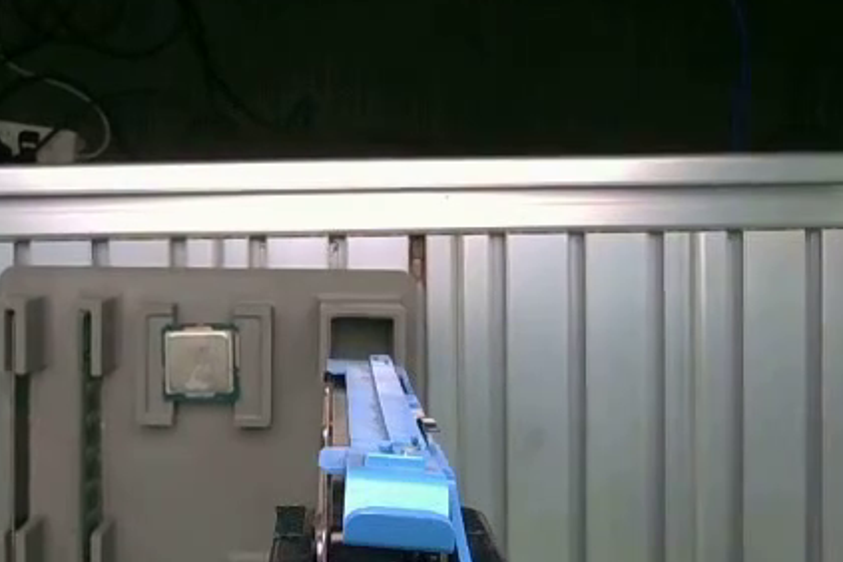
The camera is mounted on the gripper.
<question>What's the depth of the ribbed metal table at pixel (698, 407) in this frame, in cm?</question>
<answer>Close to 39.6 centimetres.</answer>
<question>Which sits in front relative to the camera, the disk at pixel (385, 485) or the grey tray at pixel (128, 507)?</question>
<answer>Going with the disk.</answer>
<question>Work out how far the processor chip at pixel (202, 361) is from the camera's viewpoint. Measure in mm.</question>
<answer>376 millimetres from the camera.</answer>
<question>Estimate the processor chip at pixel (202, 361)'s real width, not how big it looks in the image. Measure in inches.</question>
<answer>1.4 inches wide.</answer>
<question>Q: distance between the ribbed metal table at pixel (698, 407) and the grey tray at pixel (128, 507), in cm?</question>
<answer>Looks like 29.0 centimetres.</answer>
